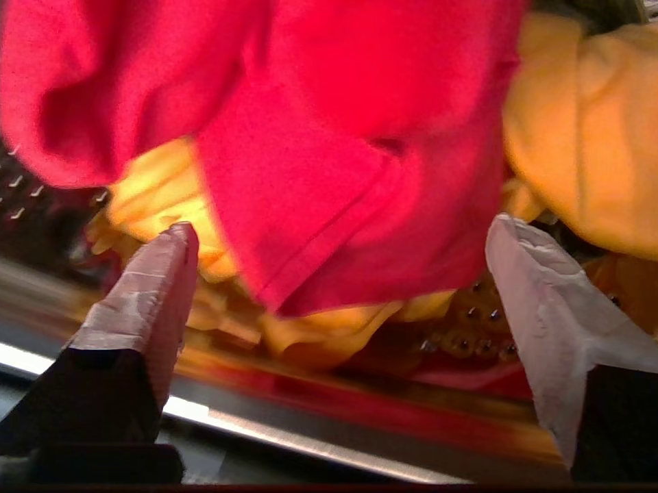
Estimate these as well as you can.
(1) What's the depth to the surface at (20, 25)? Round it.
Solution: 11 centimetres
(2) What's the depth to the surface at (543, 181)? Round it.
Solution: 16 centimetres
(3) What's the depth to the surface at (558, 74)? Round it.
Solution: 15 centimetres
(4) What's the depth to the surface at (639, 203)? Round it.
Solution: 15 centimetres
(5) What's the depth to the surface at (532, 70)? Round it.
Solution: 15 centimetres
(6) What's the depth to the surface at (613, 79)? Round it.
Solution: 15 centimetres
(7) Along the viewing direction, how far away is the surface at (144, 38)? Round it.
Solution: 12 centimetres
